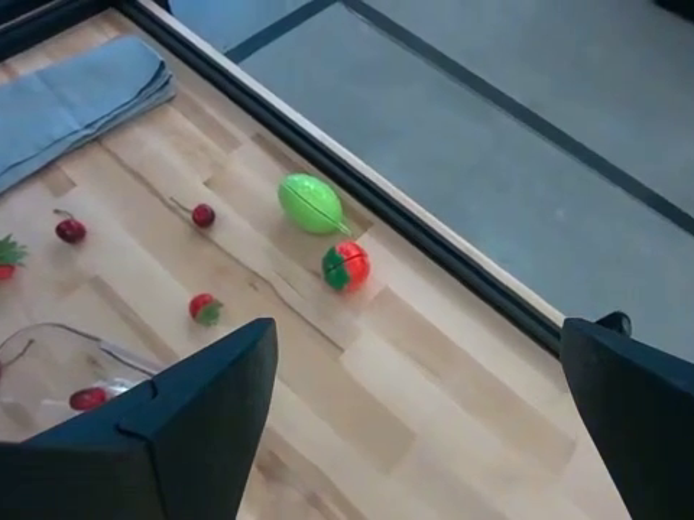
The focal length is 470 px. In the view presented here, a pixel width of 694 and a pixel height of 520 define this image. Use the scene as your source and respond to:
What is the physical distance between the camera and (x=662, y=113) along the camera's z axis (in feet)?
5.71

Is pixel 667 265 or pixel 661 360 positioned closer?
pixel 661 360

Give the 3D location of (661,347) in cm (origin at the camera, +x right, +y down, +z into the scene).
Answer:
(92.9, 25.9, 131.1)

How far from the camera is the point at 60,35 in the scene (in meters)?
0.59

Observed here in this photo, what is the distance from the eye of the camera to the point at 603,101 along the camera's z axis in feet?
5.76

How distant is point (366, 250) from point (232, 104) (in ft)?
0.79

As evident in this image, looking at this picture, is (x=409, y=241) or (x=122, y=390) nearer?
(x=122, y=390)

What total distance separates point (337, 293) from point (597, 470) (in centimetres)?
27.7

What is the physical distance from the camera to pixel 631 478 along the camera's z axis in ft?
0.26

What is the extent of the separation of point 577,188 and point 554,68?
589 millimetres

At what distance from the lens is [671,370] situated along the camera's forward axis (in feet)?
0.24

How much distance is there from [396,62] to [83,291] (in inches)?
63.88

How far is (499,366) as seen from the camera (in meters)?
0.43

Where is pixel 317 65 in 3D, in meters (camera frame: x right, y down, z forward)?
(-0.107, -0.727, 1.775)

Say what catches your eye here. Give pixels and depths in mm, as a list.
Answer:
- green fruit [310, 202]: 453 mm
- small tomato [344, 266]: 424 mm

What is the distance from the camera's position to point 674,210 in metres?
1.54

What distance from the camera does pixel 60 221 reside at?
481mm

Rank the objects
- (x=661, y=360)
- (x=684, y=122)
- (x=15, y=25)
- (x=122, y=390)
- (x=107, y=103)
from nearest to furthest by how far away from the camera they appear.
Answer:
(x=661, y=360)
(x=122, y=390)
(x=107, y=103)
(x=15, y=25)
(x=684, y=122)
